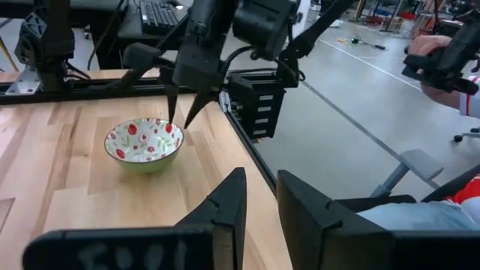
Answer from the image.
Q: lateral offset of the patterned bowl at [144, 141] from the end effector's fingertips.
left by 18.6 centimetres
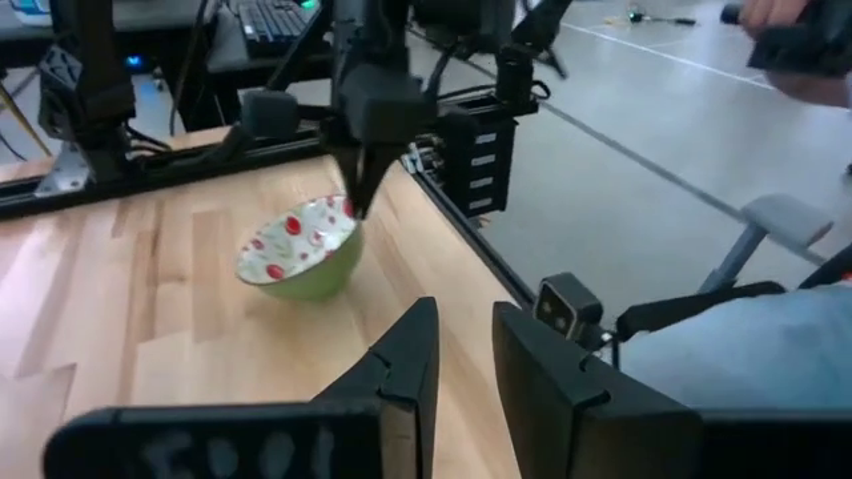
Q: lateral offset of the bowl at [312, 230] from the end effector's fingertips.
left by 12.8 centimetres
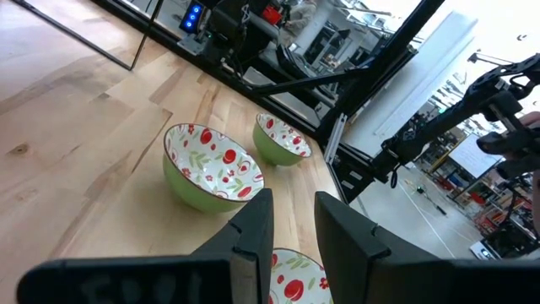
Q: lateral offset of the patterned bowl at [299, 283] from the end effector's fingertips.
right by 1.4 centimetres
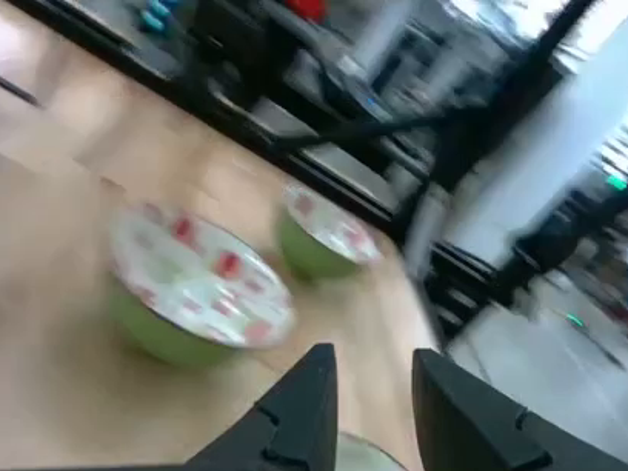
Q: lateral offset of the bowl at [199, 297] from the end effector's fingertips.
left by 10.3 centimetres
